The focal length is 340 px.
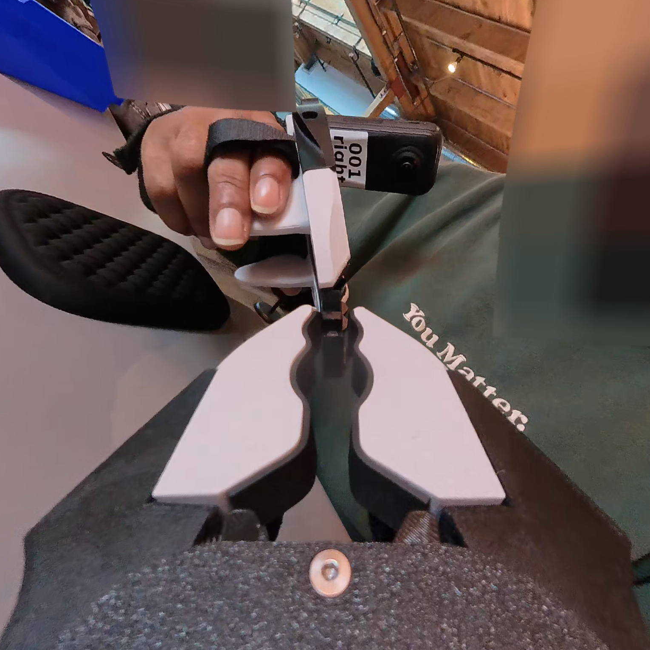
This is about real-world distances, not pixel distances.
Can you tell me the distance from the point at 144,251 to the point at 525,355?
0.332 metres

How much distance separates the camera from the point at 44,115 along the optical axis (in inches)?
17.57

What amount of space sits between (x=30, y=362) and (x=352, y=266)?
28.0 centimetres

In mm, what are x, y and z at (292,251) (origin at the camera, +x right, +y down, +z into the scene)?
(-19, -43, 207)

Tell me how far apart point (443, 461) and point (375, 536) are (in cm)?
22.0

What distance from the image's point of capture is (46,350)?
0.199 m

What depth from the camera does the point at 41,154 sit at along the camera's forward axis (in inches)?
14.43

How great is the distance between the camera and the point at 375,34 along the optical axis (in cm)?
502.0

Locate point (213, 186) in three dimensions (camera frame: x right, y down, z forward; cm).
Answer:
(-4.8, -5.9, 15.2)

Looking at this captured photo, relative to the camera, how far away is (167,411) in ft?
0.266

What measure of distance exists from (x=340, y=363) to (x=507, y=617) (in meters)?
0.098

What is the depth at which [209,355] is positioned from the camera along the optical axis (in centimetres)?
30.6

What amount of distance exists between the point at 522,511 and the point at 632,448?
0.220m

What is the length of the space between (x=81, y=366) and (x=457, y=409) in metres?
0.217

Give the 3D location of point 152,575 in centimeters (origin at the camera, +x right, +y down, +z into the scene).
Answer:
(-2.4, 3.6, 4.8)

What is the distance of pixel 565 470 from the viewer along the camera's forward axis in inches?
8.57

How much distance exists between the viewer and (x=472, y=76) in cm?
480.2

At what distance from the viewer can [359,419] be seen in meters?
0.078
